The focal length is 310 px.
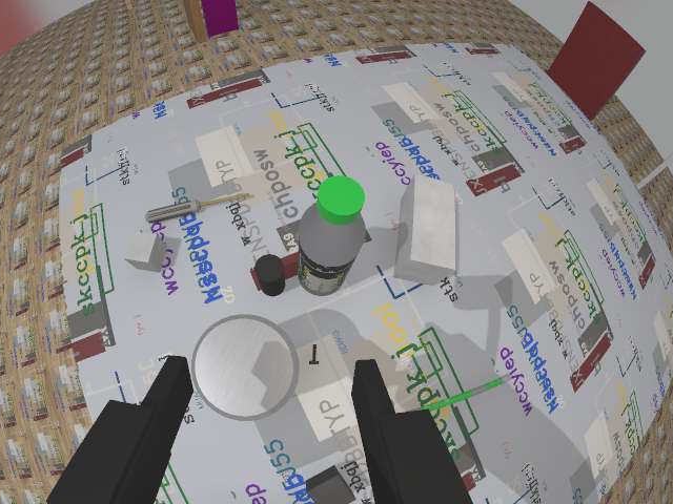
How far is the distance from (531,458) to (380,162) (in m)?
0.441

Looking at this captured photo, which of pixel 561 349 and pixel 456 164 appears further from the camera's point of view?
pixel 456 164

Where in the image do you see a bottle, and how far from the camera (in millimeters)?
(330, 235), 208 millimeters

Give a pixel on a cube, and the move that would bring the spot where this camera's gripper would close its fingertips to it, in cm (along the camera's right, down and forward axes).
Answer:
[329, 488], offset (3.1, 15.3, 8.7)

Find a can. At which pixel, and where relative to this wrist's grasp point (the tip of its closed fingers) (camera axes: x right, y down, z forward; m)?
(245, 368), offset (-0.028, 0.017, 0.051)

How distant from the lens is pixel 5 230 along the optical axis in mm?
891

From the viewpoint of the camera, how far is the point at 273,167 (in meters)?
0.379

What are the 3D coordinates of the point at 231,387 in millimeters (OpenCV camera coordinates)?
(-65, 89, 178)

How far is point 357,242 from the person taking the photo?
0.222 m

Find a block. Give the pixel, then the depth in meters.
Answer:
[145,251], 0.280 meters

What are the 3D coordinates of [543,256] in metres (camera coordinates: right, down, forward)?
(0.304, 0.007, 0.384)

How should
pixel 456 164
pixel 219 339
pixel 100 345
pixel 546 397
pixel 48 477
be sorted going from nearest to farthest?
pixel 219 339 < pixel 100 345 < pixel 546 397 < pixel 456 164 < pixel 48 477

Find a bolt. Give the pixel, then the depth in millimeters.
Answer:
(314, 353), 293 millimeters

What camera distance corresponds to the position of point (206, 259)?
320mm

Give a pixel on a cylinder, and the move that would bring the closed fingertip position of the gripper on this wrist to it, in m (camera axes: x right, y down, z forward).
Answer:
(270, 274), offset (-0.029, -0.039, 0.137)

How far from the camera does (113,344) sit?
0.266 meters

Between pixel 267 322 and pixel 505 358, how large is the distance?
29.1 cm

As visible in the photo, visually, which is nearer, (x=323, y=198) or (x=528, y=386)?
(x=323, y=198)

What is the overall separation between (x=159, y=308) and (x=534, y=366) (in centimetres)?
45.6

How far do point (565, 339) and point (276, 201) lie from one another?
0.436 metres

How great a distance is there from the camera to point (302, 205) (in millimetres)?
362

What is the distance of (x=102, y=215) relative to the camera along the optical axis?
0.321 meters

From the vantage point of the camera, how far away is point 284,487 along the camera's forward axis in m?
0.240
